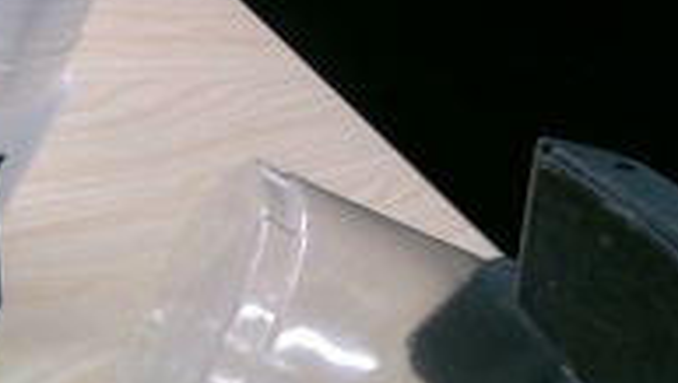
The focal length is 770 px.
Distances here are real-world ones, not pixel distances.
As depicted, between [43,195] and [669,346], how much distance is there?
271 mm

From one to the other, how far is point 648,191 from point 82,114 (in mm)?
321

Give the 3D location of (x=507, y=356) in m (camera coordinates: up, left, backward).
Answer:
(-0.028, -0.028, -0.140)

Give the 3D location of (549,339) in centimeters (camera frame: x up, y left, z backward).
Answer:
(-1.8, -2.6, -10.4)

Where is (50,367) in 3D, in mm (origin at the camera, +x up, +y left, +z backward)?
(-60, 97, -249)

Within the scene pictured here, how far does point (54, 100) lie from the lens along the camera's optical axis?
198mm

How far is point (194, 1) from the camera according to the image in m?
0.569

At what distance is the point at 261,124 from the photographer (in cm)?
48.2

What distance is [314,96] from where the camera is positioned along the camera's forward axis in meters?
0.569

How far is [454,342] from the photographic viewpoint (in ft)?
0.462

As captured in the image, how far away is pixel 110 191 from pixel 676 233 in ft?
0.945

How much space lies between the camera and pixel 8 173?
8.00 inches

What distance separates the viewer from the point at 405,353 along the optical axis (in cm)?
13.9

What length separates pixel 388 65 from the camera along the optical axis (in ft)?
3.703

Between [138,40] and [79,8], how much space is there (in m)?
0.295

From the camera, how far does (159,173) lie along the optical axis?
0.371m

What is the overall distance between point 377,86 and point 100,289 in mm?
887
